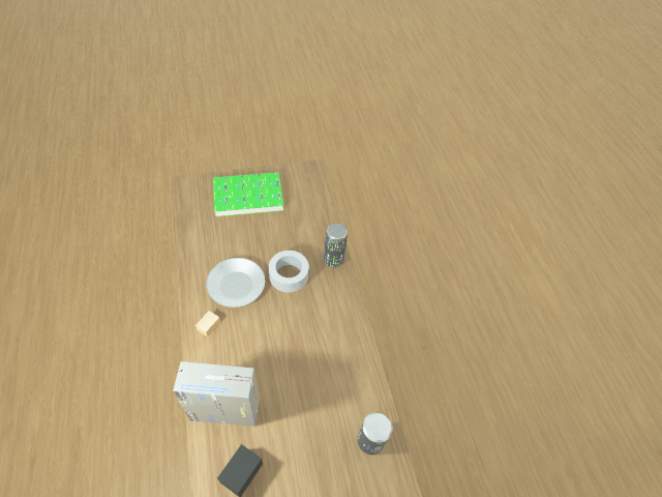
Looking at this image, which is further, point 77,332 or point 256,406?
point 77,332

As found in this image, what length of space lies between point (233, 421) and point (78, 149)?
1.982 m

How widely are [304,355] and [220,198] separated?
0.588 metres

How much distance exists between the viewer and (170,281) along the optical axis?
2.105m

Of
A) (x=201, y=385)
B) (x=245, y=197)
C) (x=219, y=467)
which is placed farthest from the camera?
(x=245, y=197)

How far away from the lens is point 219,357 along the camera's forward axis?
126.3 cm

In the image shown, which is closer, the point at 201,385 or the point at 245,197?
the point at 201,385

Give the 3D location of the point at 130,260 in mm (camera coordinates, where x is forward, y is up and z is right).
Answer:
(2153, -53, -889)

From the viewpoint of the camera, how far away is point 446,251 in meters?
2.298

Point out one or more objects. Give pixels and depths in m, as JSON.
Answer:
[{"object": "block", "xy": [208, 323], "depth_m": 1.285}, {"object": "can", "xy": [374, 433], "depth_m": 1.059}, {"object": "jar", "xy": [335, 244], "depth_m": 1.349}, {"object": "box", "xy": [240, 470], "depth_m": 1.058}]

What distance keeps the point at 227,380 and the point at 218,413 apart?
135mm

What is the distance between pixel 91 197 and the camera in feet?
7.700

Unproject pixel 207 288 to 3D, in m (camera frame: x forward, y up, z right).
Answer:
(1.354, -0.111, -0.345)

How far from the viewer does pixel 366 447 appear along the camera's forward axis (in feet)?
3.637

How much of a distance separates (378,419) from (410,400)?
2.765 ft

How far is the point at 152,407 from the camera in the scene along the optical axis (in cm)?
179.0

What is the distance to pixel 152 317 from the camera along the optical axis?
2.000 metres

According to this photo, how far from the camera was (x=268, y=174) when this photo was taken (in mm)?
1621
